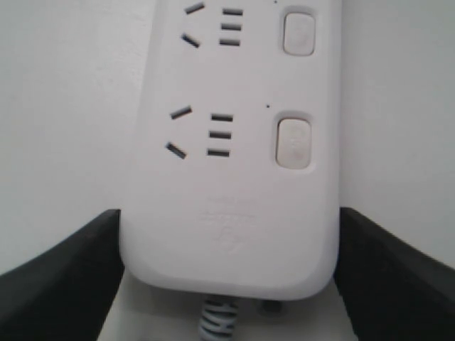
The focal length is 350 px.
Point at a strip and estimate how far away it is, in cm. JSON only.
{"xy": [234, 178], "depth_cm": 11.3}
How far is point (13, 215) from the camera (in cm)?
14.0
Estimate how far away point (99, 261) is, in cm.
8.4
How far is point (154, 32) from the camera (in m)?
0.132
